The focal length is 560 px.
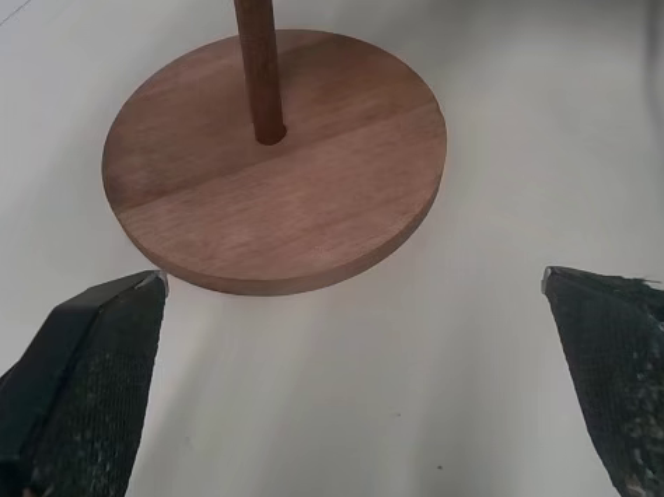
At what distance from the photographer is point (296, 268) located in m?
0.19

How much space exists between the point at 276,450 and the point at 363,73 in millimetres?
159

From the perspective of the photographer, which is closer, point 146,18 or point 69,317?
point 69,317

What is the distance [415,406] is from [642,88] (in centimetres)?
17.5

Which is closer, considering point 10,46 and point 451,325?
point 451,325

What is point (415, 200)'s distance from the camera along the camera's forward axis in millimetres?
202

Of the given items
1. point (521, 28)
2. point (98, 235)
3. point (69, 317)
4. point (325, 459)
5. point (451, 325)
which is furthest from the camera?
point (521, 28)

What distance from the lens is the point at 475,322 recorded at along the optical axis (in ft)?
0.61

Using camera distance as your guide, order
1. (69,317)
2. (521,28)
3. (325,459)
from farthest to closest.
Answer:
(521,28) → (325,459) → (69,317)

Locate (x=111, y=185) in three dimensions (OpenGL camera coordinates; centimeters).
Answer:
(-8.6, 2.5, -21.2)

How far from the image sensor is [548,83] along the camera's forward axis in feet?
0.80

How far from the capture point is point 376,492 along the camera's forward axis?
0.16 metres

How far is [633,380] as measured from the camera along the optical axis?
7.8cm

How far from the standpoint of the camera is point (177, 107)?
234 mm

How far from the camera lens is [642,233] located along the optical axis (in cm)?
20.1

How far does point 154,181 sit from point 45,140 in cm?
6.9

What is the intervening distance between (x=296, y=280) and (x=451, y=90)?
0.12 m

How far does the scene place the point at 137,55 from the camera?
0.885 ft

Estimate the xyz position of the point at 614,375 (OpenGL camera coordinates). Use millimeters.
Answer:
(41, -19, -83)

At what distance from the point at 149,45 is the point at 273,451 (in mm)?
210

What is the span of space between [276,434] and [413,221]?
8.7cm

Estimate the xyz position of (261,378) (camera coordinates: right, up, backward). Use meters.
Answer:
(-0.023, -0.042, -0.178)

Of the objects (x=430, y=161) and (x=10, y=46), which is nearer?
(x=430, y=161)
